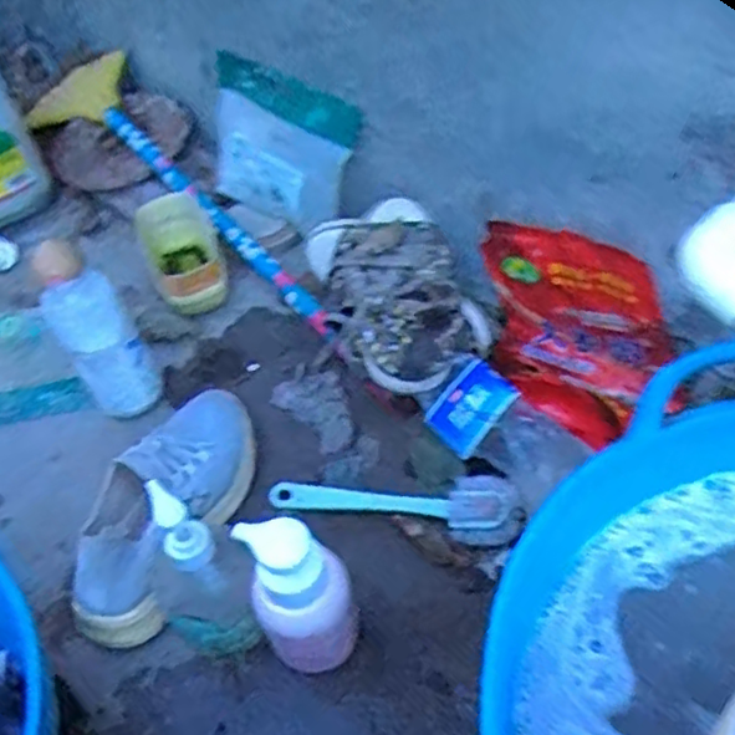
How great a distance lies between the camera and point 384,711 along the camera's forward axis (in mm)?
562

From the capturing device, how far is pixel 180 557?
53.6 cm

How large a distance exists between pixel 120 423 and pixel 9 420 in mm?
126

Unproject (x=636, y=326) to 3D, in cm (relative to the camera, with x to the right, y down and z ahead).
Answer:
(22.7, -3.5, 65.5)

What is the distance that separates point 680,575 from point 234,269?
574mm

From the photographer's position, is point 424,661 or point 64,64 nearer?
point 424,661

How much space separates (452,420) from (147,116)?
25.50 inches

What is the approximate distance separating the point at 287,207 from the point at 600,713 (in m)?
0.631

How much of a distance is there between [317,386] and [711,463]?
0.377 metres

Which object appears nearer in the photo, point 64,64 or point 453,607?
point 453,607

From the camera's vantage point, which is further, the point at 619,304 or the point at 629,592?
the point at 619,304

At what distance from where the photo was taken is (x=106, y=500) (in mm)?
633

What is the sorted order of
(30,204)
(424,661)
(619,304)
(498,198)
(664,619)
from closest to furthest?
1. (664,619)
2. (424,661)
3. (619,304)
4. (498,198)
5. (30,204)

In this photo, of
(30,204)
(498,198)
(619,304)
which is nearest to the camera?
(619,304)

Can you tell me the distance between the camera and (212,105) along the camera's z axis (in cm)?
96.4

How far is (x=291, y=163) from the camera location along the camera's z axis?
2.847ft

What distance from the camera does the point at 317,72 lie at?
0.809 metres

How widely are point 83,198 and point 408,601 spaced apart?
68.6cm

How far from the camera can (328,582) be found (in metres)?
0.523

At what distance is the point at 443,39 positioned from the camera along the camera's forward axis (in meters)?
0.673

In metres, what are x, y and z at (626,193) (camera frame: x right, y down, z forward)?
(0.198, -0.133, 0.596)

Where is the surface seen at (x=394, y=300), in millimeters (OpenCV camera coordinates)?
(23, -58, 669)

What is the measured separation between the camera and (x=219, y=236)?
86.7 centimetres
